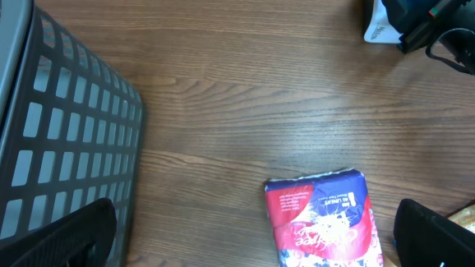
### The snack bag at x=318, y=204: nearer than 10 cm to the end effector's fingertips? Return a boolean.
false

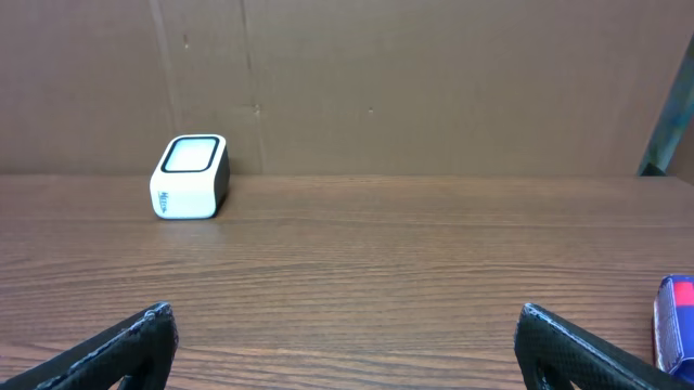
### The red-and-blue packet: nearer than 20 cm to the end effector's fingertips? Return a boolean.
false

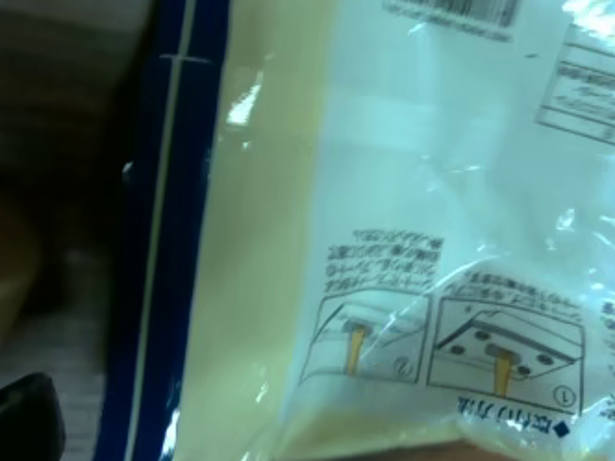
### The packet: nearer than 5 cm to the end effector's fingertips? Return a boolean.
false

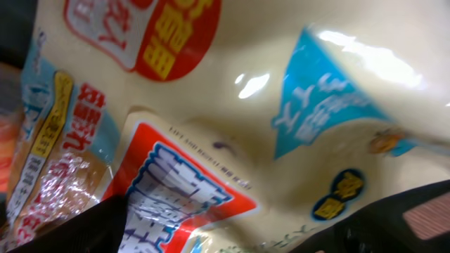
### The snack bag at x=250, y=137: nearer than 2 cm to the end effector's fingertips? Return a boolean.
false

